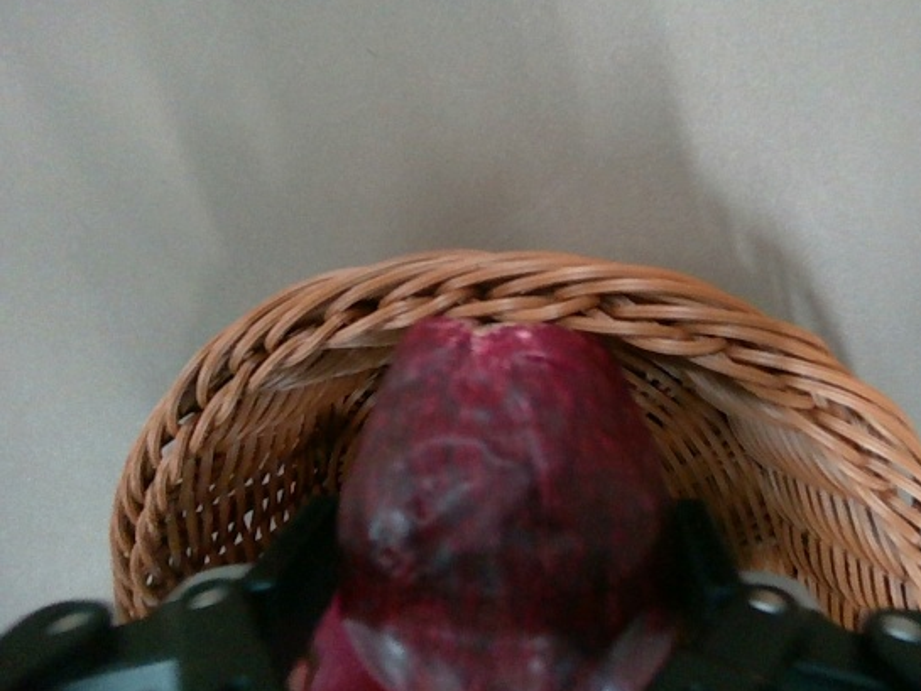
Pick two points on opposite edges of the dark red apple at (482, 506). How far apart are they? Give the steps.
Actual size ≈ 7.0 cm
Endpoints: (338, 506), (673, 506)
Size in the image = 673 − 338 = 335 px
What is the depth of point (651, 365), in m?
0.19
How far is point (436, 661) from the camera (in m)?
0.12
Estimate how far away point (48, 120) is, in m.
0.20
